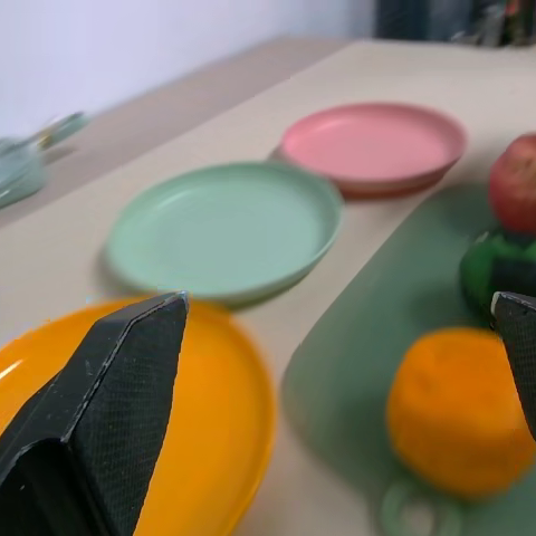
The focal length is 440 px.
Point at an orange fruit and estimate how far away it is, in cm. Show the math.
Pixel: (458, 429)
Opposite edges: (428, 335), (481, 498)
Span in pixels = √((481 - 428)² + (498 - 335)²) = 171 px
Real span ≈ 7.0 cm
Depth = focal length × real span / span in pixels = 440 × 7.0 / 171 = 18.0 cm
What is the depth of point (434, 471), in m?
0.182
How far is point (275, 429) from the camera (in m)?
0.221
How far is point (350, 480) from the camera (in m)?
0.208
